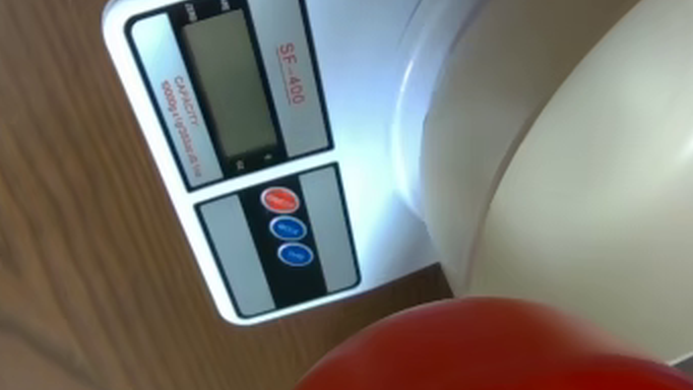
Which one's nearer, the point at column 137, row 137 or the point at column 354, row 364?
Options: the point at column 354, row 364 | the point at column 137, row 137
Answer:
the point at column 354, row 364
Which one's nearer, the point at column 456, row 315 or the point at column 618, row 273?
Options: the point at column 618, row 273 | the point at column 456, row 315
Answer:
the point at column 456, row 315
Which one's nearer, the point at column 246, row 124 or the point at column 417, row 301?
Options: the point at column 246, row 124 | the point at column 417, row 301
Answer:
the point at column 246, row 124
